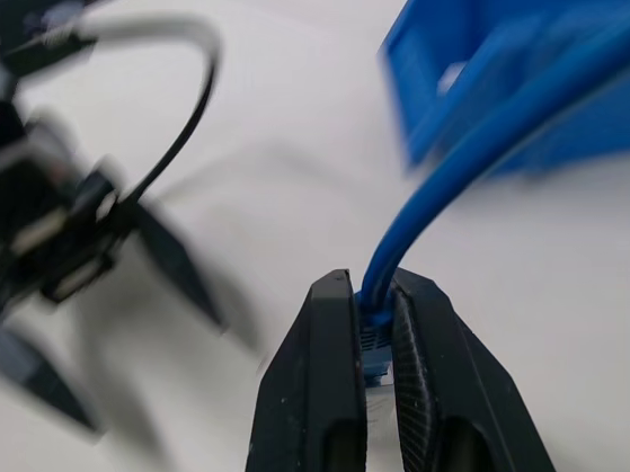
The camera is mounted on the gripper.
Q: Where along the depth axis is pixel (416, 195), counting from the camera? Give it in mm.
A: Roughly 65 millimetres.
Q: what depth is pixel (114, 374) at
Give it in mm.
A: Roughly 203 millimetres.
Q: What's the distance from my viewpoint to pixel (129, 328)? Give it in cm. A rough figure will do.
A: Roughly 22 centimetres.
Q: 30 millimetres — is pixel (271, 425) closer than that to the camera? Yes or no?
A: No.
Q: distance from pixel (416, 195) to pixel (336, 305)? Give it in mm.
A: Roughly 23 millimetres.
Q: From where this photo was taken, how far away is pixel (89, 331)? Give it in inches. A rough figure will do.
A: Roughly 9 inches.
